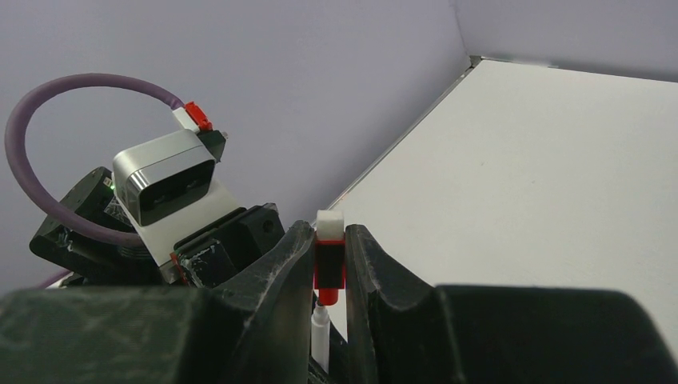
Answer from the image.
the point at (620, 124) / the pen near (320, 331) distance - 22.0 inches
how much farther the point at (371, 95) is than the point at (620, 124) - 9.4 inches
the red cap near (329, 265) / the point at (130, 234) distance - 6.0 inches
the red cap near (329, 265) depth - 5.5 inches
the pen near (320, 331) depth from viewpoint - 7.0 inches
